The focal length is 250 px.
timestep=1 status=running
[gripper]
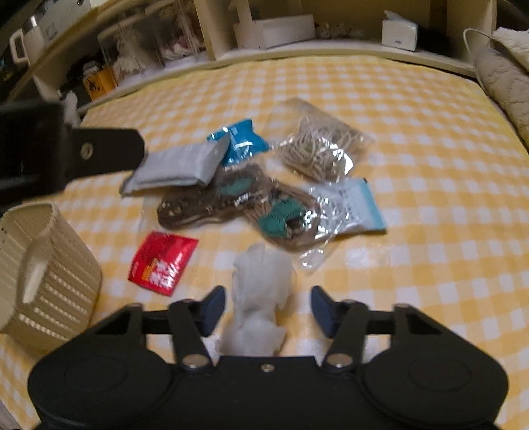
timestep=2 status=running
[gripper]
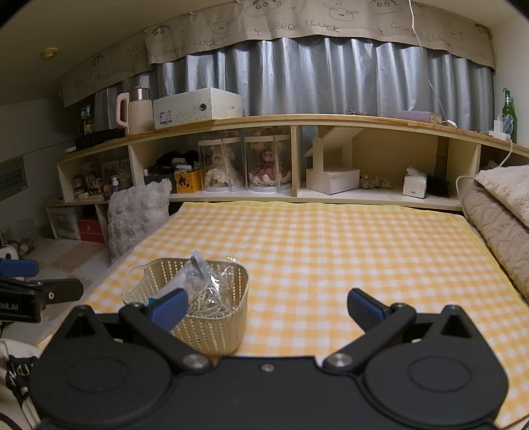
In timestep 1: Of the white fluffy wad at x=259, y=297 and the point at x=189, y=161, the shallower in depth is the white fluffy wad at x=259, y=297.
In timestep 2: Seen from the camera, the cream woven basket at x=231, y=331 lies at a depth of 316 mm.
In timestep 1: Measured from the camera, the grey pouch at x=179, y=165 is 268 mm away.
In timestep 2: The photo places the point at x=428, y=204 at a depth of 762 mm.
